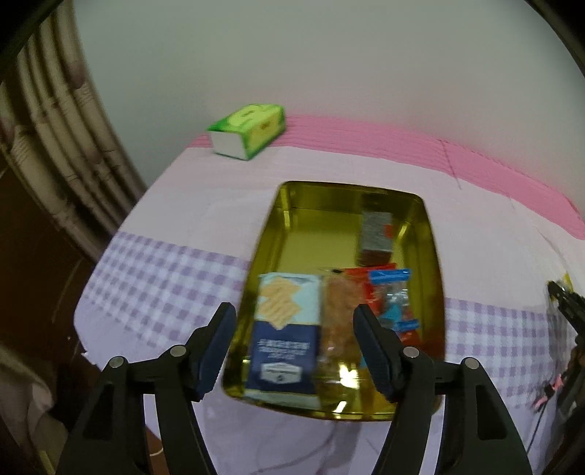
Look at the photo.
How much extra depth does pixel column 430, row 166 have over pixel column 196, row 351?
26.3 centimetres.
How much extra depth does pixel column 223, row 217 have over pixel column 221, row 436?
15.1 centimetres.
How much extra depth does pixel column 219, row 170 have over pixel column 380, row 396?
22.0 centimetres.
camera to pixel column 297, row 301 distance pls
18.7 centimetres.
